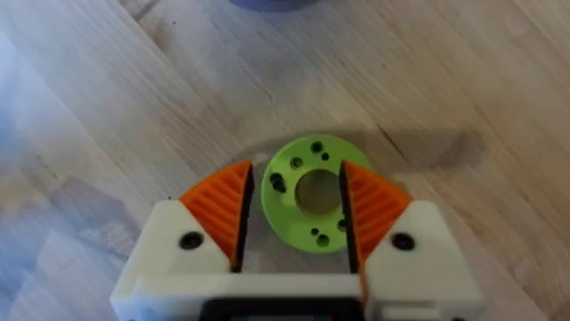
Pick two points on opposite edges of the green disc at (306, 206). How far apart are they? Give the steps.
True size ≈ 8.6 cm
Opposite edges: (293, 246), (329, 136)
Size in pixels = √((329 - 293)² + (246 - 136)²) = 116 px
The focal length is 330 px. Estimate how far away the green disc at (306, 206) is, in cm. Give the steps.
Depth = focal length × true size / size in pixels = 330 × 8.6 / 116 = 24.5 cm
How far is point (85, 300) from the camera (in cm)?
27.3
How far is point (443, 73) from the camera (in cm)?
25.3
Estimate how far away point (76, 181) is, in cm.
27.0
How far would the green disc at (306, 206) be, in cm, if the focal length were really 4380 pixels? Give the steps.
Depth = focal length × true size / size in pixels = 4380 × 8.6 / 116 = 324.7 cm
